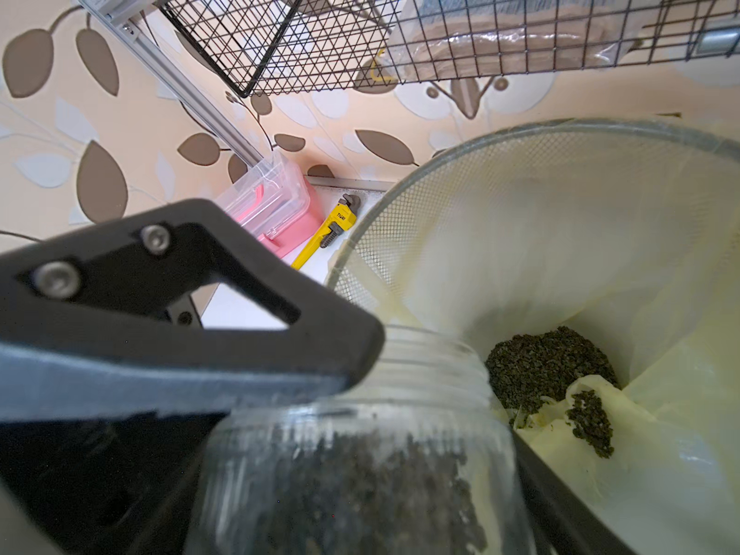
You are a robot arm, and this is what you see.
closest to lens, the spot at pixel <694, 479> or the spot at pixel <449, 83> = the spot at pixel <694, 479>
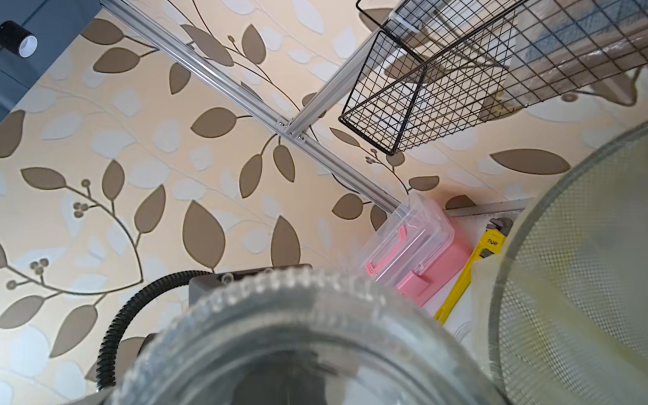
closest to lens, the spot at pixel <539, 169> or the spot at pixel <546, 292> = the spot at pixel <546, 292>
